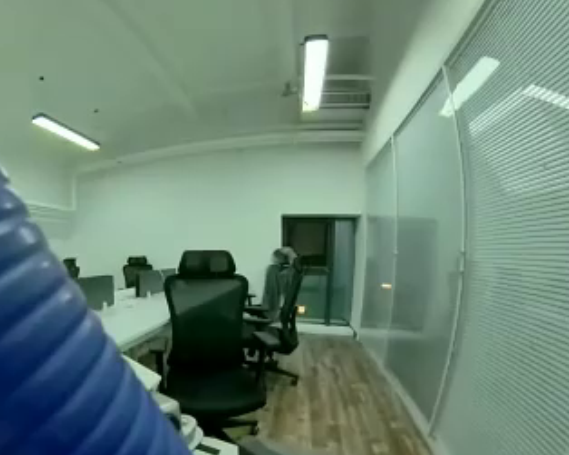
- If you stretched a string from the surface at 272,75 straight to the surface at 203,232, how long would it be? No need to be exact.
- 8 feet
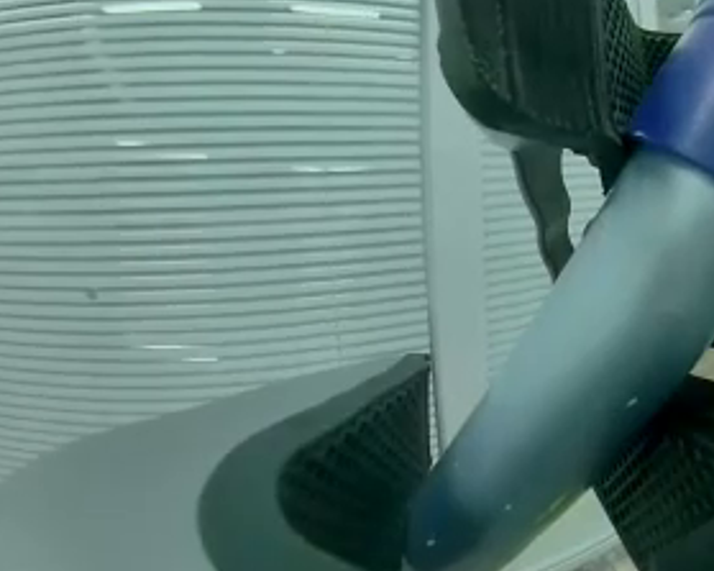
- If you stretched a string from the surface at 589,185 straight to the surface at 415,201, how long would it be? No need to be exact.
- 1 foot
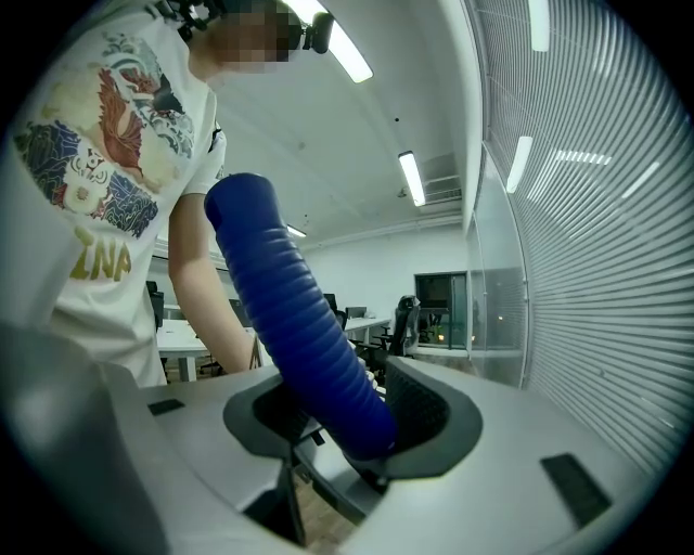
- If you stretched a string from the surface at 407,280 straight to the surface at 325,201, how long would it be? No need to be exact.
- 9 feet
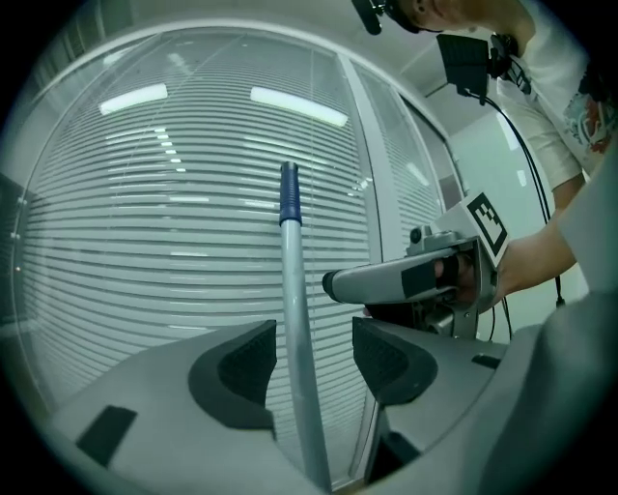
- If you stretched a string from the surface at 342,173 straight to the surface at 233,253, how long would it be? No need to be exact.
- 1 foot
